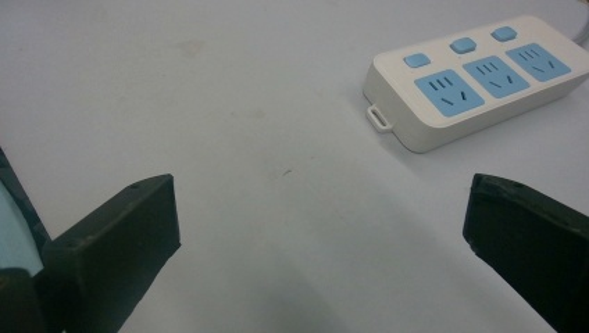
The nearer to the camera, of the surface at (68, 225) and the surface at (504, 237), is the surface at (504, 237).
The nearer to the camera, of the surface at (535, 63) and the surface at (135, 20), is the surface at (535, 63).
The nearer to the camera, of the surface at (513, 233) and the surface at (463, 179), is the surface at (513, 233).
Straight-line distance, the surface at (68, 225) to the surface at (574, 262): 8 in.
